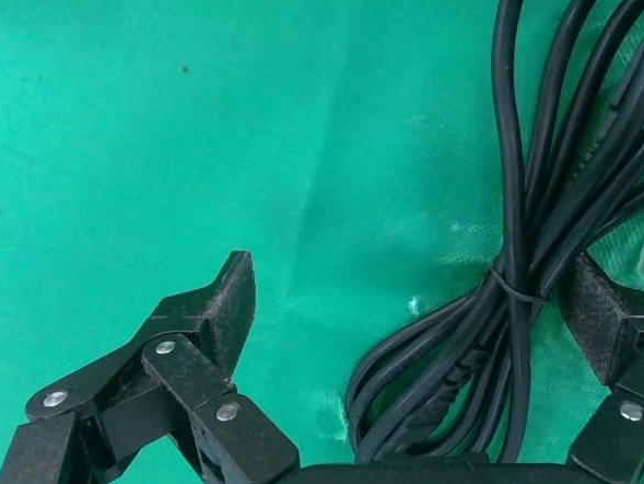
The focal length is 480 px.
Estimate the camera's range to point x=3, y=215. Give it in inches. The camera is 10.8 inches from point x=3, y=215.
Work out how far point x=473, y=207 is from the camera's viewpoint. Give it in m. I'd estimate 0.150 meters.
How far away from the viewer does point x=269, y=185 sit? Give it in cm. It's roughly 18.7 centimeters from the lens.
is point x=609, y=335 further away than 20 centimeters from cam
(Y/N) N
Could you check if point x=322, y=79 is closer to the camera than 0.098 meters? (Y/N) N
